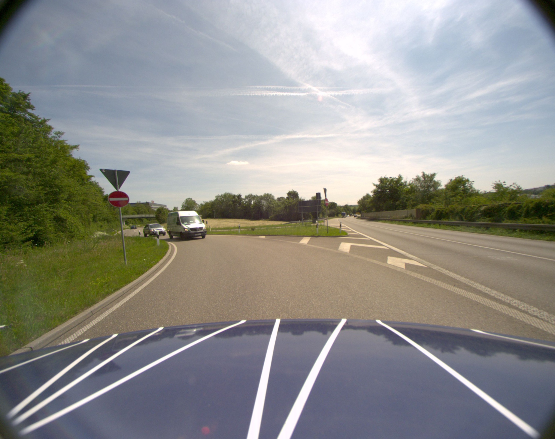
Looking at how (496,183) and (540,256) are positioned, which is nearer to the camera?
(540,256)

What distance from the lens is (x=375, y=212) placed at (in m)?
51.6

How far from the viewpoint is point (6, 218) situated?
41.5ft

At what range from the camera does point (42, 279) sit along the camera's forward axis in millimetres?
5493

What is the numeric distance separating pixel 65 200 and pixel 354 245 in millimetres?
25662

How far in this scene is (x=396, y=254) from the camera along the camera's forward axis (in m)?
7.79

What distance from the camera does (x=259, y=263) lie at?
24.1ft

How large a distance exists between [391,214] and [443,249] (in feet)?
109

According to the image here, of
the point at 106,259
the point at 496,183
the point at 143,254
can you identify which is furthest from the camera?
the point at 496,183

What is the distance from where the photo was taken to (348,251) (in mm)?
8826

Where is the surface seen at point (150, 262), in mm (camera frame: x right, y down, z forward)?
(-5102, 1627, 7787)

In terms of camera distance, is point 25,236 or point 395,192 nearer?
point 25,236

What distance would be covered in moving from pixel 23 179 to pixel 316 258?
18.4 metres

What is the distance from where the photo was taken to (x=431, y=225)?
21081 mm

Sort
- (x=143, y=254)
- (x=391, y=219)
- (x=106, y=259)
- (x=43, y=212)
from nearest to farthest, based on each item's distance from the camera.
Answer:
(x=106, y=259) → (x=143, y=254) → (x=43, y=212) → (x=391, y=219)

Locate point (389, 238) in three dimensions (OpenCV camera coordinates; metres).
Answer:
(7.58, 1.12, 13.29)

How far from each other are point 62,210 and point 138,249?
13.2m

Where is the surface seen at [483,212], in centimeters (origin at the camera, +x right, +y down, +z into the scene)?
(1591, -69, 1514)

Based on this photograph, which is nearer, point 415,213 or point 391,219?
point 415,213

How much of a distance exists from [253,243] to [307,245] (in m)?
3.76

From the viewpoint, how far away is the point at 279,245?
38.3 feet

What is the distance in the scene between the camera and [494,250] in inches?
320

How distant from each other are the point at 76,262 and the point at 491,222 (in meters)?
24.4
